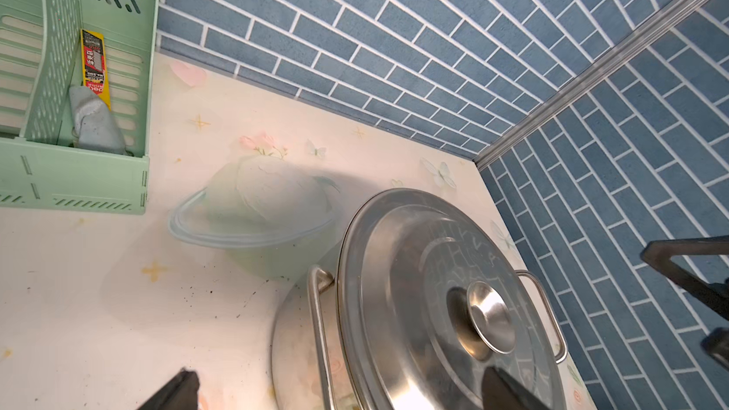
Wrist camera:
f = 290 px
Only counting the approach direction, the steel lid near (x=420, y=263) is forward of the fingertip plane by 13.2 cm.
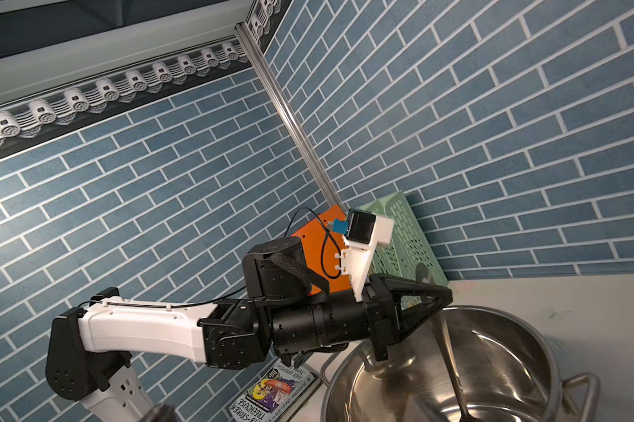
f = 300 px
Only counting the approach direction, the pot near (x=516, y=395) is forward of the fingertip plane by 20.5 cm.
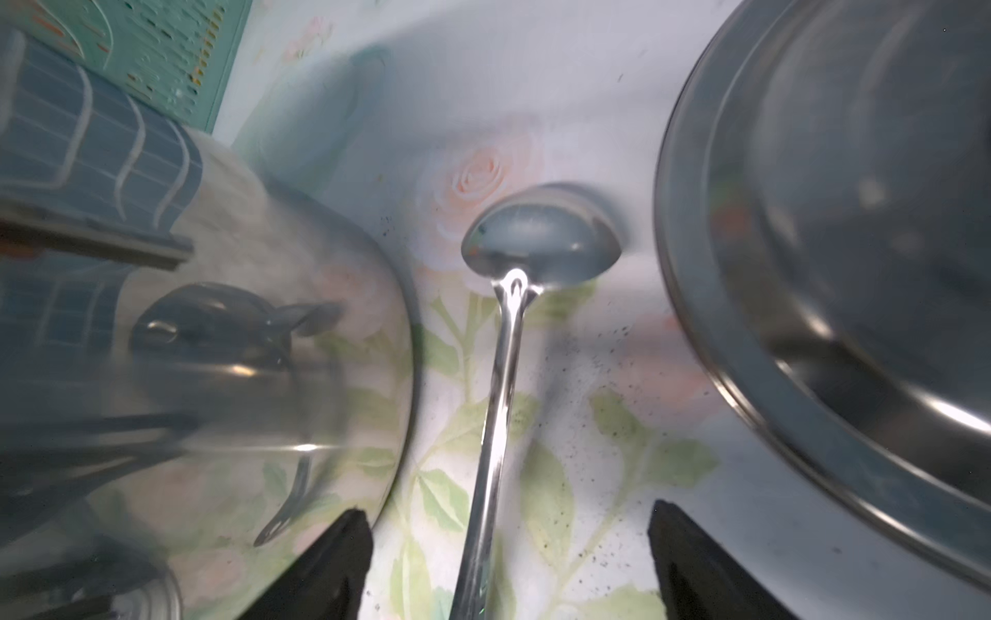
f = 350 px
Only counting the approach direction, the spoon near (x=538, y=244) is forward of the fingertip plane by 7.6 cm.
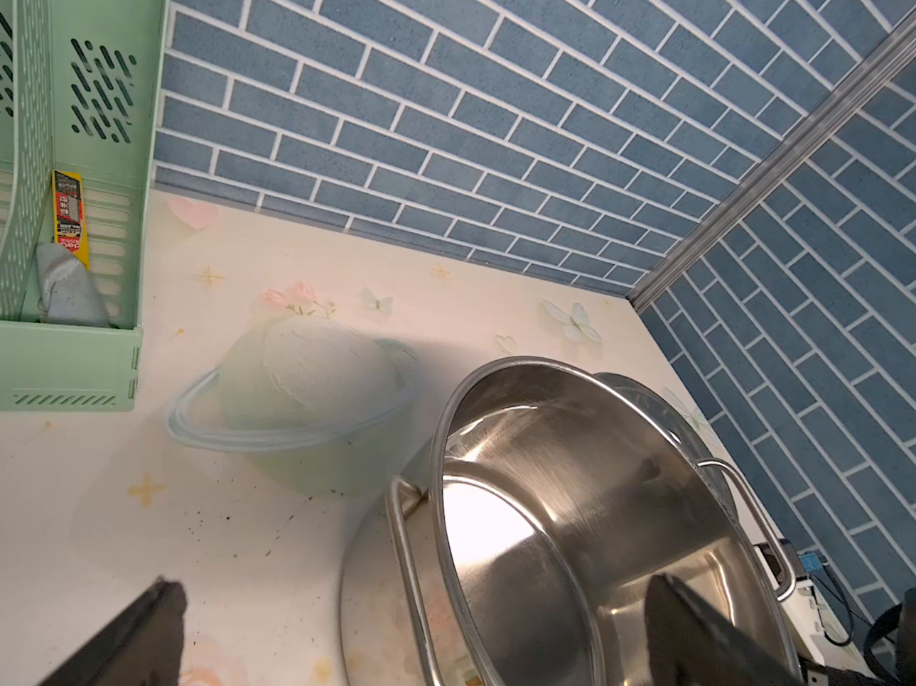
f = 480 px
Only counting the approach direction, the pot near (x=551, y=500) is forward of the fingertip plane by 25.7 cm.
